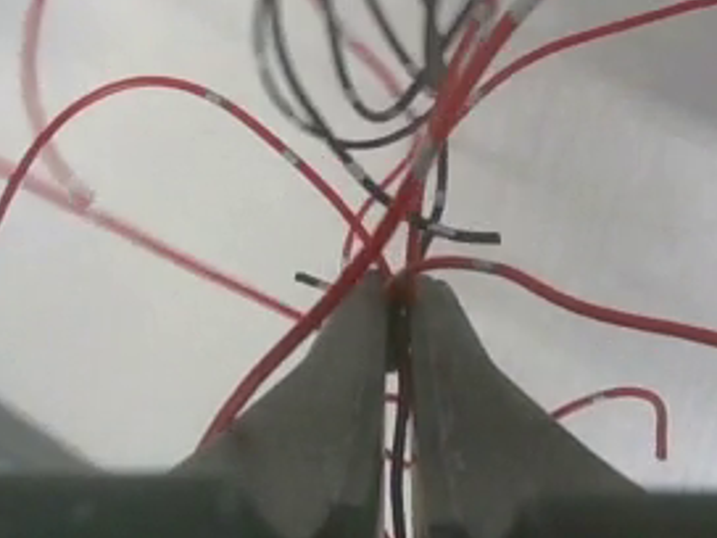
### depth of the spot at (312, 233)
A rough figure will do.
23 centimetres

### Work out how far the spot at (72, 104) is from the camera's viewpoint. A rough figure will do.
26 centimetres

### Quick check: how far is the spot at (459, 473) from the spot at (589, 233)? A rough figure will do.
12 centimetres

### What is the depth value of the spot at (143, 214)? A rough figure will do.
26 centimetres

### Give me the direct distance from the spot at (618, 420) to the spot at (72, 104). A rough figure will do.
15 centimetres

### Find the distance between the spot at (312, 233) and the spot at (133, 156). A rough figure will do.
5 centimetres

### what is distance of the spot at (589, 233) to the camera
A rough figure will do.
20 centimetres

